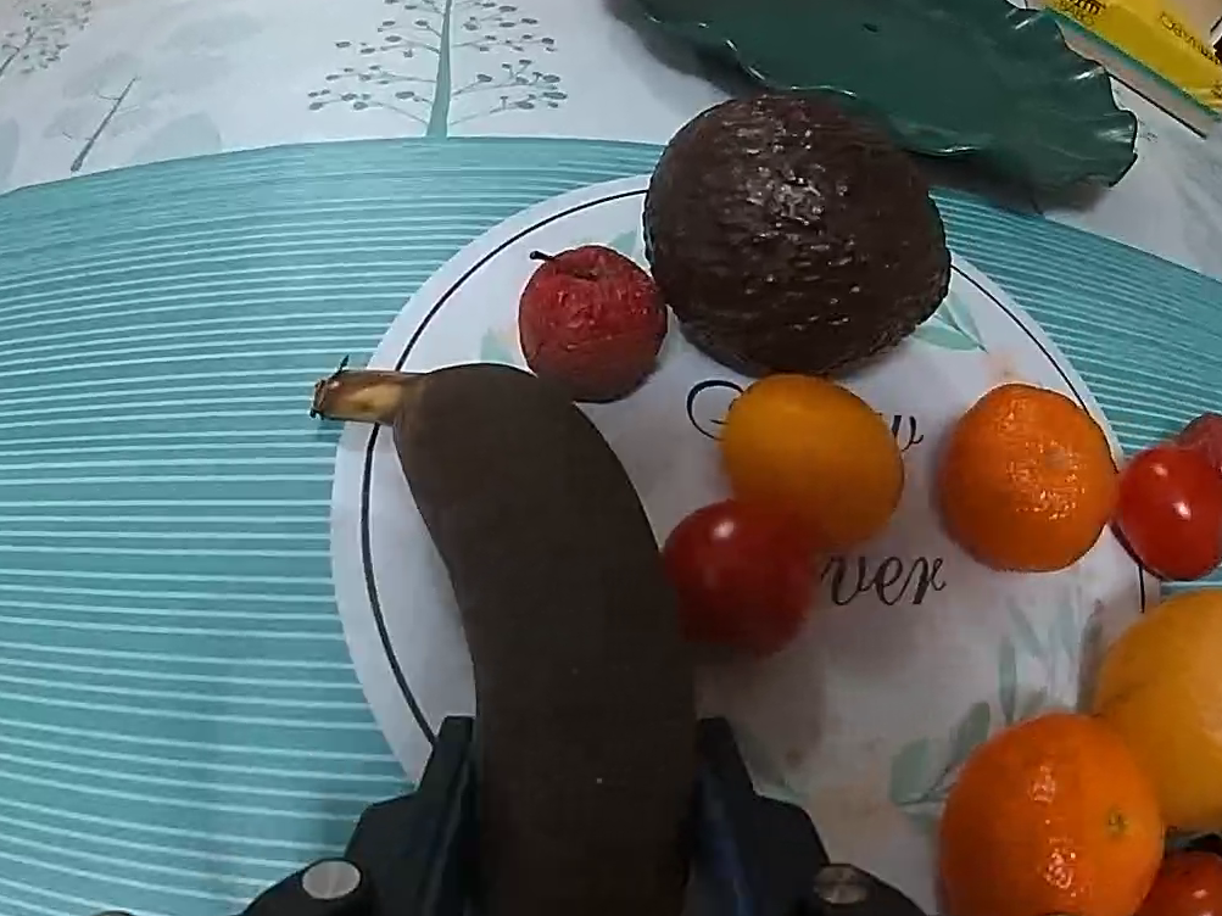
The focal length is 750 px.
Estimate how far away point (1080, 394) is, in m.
0.177
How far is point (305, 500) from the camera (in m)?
0.146
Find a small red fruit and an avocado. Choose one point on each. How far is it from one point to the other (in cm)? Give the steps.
Small red fruit: pixel (587, 313), depth ≈ 13.9 cm
Avocado: pixel (797, 247), depth ≈ 12.4 cm
Offset across the image ≈ 3.9 cm
Depth offset = 13.9 - 12.4 = 1.5 cm
Straight-line distance = √(offset across the image² + depth offset²) = √(3.9² + 1.5²) = 4.2 cm
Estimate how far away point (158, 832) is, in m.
0.117
